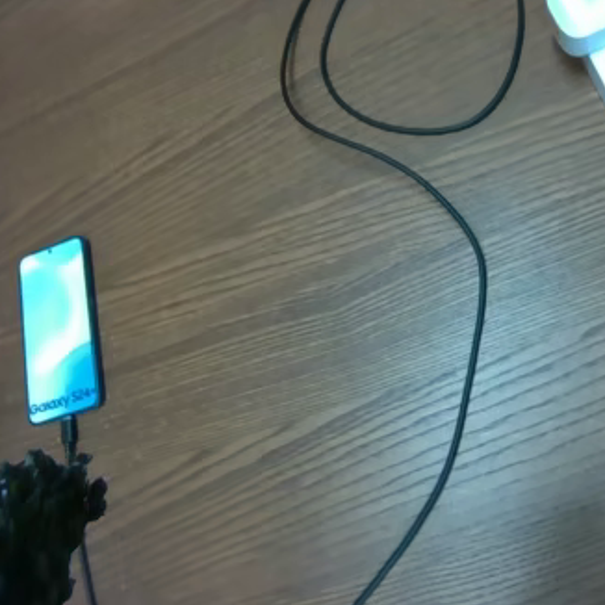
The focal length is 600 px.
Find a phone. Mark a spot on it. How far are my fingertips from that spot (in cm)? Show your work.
Where the fingertips would meet: at (373, 491), depth ≈ 9.5 cm
Phone: at (60, 329), depth ≈ 52.8 cm
Forward = object depth - fingertip depth = 52.8 - 9.5 = 43.3 cm
Right of the fingertips ≈ -27.6 cm
Down from the fingertips ≈ 1.7 cm
Distance = sqrt(forward^2 + right^2 + down^2) = sqrt(43.3^2 + (-27.6)^2 + 1.7^2) = 51.4 cm
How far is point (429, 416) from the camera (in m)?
0.426
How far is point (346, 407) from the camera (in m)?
0.445
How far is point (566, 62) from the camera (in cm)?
45.6
